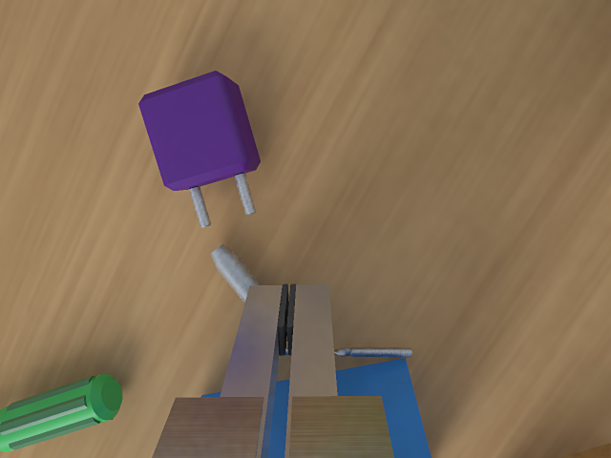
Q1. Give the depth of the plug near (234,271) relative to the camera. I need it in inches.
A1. 6.6

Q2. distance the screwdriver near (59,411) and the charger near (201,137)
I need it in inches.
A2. 5.1

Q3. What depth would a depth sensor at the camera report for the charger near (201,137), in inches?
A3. 5.8

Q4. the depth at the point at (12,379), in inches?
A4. 7.8

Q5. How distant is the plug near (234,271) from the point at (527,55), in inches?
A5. 5.4

